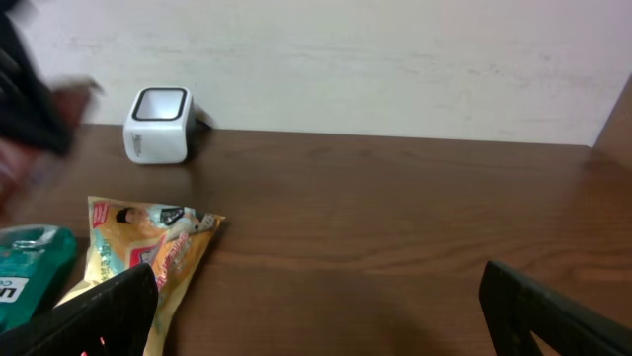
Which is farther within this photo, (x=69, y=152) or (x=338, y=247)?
(x=338, y=247)

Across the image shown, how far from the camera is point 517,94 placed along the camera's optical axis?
21.20 inches

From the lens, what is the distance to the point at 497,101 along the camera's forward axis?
545 millimetres

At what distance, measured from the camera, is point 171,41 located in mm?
514

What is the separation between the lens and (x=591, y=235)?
1.213 ft

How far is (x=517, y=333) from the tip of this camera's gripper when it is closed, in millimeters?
55

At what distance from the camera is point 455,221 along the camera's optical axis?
38.6 centimetres

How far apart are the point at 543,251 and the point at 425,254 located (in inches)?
5.29

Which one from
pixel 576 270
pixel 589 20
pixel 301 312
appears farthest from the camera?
pixel 589 20

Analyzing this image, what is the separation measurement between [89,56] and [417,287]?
23.89 inches

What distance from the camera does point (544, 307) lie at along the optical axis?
0.070 meters

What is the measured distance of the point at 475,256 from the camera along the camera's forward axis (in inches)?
13.20

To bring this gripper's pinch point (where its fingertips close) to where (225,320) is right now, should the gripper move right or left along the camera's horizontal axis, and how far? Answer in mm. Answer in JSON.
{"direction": "left", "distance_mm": 72}

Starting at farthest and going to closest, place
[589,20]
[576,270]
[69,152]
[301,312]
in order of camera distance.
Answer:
[589,20], [576,270], [301,312], [69,152]

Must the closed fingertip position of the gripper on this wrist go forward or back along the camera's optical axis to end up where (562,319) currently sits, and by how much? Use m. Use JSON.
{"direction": "back", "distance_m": 0.030}

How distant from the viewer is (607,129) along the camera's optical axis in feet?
1.823

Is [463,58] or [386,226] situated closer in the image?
[386,226]

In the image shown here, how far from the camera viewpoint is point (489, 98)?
1.783 ft

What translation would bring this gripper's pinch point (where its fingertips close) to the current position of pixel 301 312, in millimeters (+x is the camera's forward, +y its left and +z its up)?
(177, 10, -81)

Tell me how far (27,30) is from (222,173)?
40.9cm

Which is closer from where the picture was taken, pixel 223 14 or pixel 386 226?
pixel 386 226

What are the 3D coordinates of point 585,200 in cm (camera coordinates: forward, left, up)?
(43.4, -37.2, -3.2)

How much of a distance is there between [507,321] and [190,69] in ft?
1.849

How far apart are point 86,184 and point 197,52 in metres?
0.260

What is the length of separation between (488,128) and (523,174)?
11.8 cm

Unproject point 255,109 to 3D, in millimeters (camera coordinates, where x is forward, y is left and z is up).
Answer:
(566, 102, 119)

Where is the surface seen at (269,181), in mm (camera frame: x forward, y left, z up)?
(445, 61, -7)
